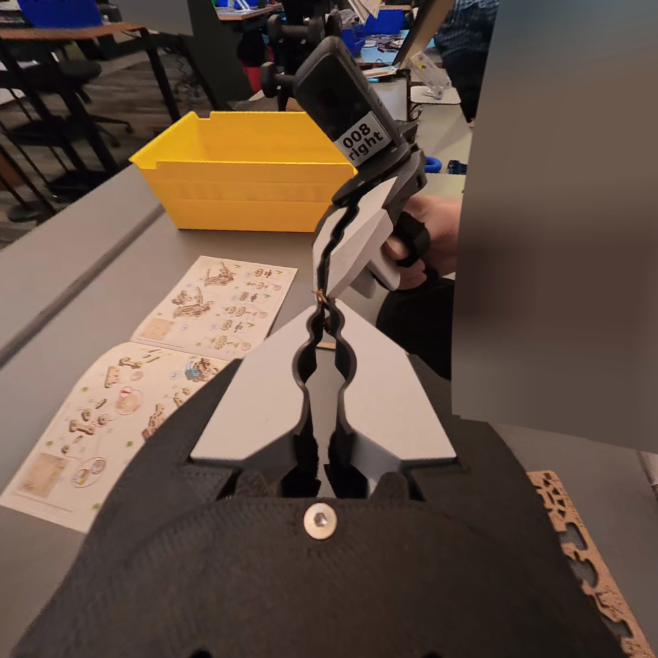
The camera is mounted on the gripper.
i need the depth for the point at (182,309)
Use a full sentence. The depth at the point at (182,309) is 32.2 cm.
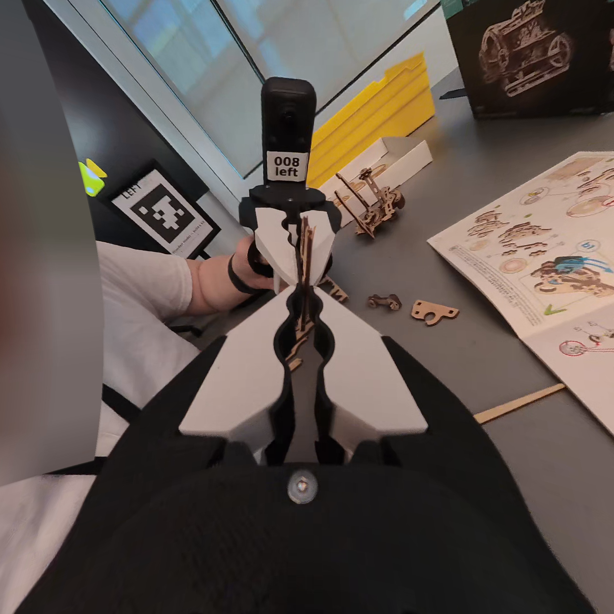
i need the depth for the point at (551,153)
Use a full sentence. The depth at the point at (551,153) is 25.1 cm.
